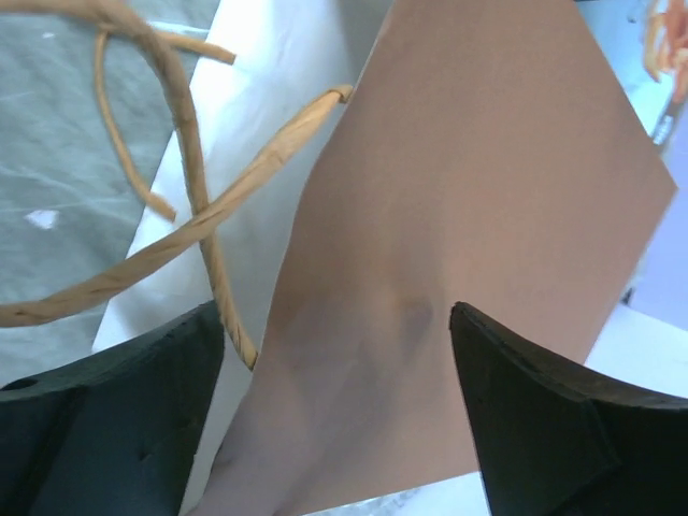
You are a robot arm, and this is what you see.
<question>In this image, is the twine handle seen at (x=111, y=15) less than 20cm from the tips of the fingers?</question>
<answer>yes</answer>
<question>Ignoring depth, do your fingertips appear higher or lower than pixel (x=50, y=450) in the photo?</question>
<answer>higher</answer>
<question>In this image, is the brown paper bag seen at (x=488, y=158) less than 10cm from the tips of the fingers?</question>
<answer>yes</answer>
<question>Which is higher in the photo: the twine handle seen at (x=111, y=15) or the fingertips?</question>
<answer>the twine handle seen at (x=111, y=15)</answer>
